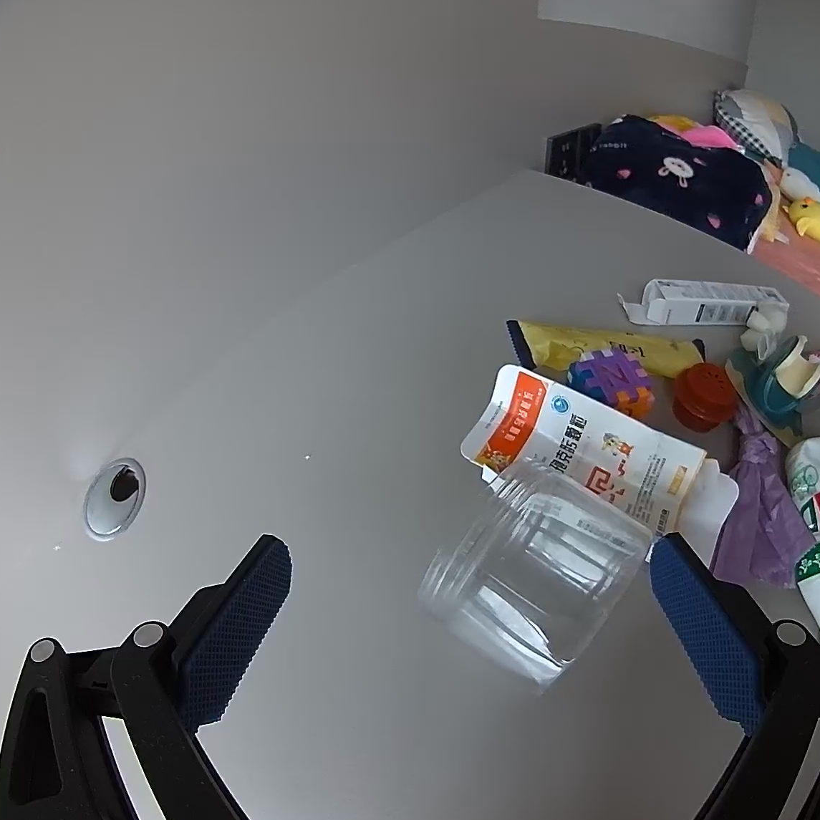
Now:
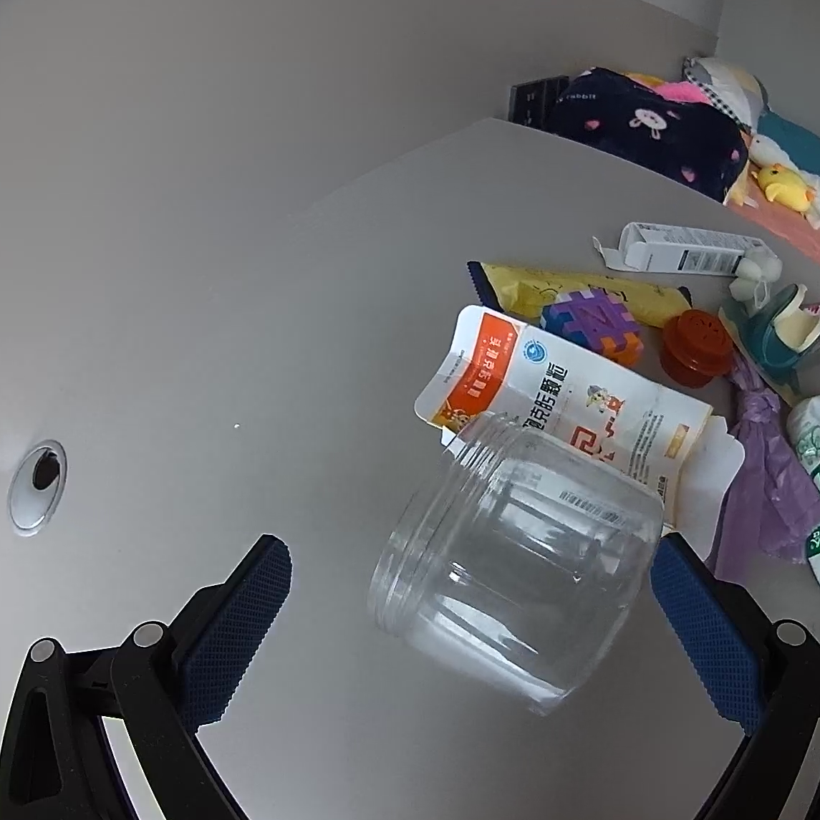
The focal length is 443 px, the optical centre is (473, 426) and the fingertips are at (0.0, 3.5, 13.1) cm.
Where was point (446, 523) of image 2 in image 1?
[484, 540]
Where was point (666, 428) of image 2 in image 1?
[668, 469]
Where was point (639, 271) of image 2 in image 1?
[659, 325]
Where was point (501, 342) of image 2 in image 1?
[533, 396]
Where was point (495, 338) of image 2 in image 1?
[528, 392]
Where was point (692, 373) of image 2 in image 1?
[699, 420]
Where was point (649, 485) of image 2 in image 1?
[651, 522]
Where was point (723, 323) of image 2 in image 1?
[729, 374]
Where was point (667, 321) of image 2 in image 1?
[679, 373]
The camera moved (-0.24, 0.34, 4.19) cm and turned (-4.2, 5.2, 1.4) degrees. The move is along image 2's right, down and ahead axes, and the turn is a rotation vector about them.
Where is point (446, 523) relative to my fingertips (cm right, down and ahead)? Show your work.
Same point in image 1: (484, 540)
Lens distortion: too large to triangulate
Depth by eye ≈ 12.1 cm
Right of the camera = (x - centre x) * depth / focal length = (446 - 473) * 12.1 / 443 = -0.7 cm
Down from the camera = (y - centre y) * depth / focal length = (523 - 426) * 12.1 / 443 = 2.6 cm
Offset = (right, down, depth) - fingertips = (-0.7, 2.6, 12.1) - (0.0, 3.5, 13.1) = (-0.7, -0.9, -1.0) cm
Would the fingertips close on that exact spot? yes
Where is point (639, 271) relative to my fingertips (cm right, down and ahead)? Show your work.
Same point in image 1: (659, 325)
Lens distortion: noticeable, but triangulation still works here
With the camera's turn undone = (659, 325) rotated by (4.2, -5.2, -1.4) degrees = (614, 290)
Shift in x = 614 - 639 = -25 px
Pixels from centre = 614 - 473 = 141 px
Depth = (focal length * move right - pixels from centre * move ahead) / shift = (443 * (-0.24) - 141 * 4.19) / (-25) = (-106.32 - 590.79) / (-25) = -697.11 / (-25) = 27.9 cm
Right of the camera ≈ 11.5 cm
Down from the camera ≈ -10.7 cm
Offset = (right, down, depth) - fingertips = (11.5, -10.7, 27.9) - (0.0, 3.5, 13.1) = (11.5, -14.2, 14.8) cm
Would the fingertips close on that exact spot? no
